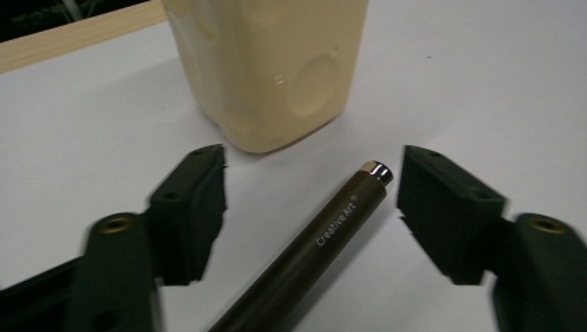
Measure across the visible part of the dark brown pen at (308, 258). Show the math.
Actual size ≈ 1.8 cm
Opposite edges: (291, 243), (323, 272)
Apparent size = √((323 - 291)² + (272 - 243)²) = 43 px
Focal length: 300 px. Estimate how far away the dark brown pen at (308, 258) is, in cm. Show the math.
Distance = focal length · actual size / apparent size = 300 · 1.8 / 43 = 12.6 cm
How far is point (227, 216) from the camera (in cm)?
15.2
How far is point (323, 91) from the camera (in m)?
0.159
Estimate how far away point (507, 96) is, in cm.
21.1
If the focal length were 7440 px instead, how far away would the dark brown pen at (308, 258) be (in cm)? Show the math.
Distance = focal length · actual size / apparent size = 7440 · 1.8 / 43 = 311.4 cm
